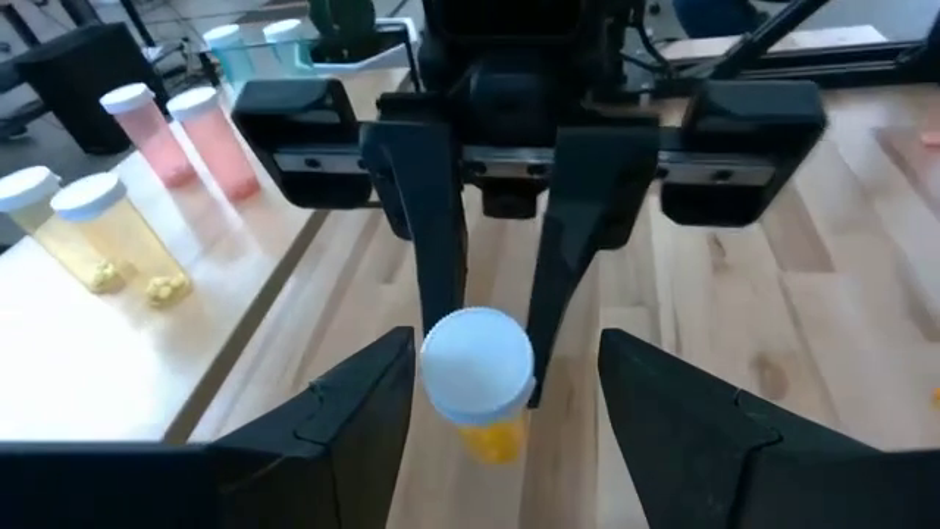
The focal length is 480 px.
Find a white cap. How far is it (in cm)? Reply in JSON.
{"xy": [478, 357], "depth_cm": 10.9}
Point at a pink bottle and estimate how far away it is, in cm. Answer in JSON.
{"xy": [128, 103], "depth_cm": 27.9}
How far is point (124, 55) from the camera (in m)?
2.765
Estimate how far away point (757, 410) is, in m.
0.068
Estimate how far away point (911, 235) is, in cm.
37.2
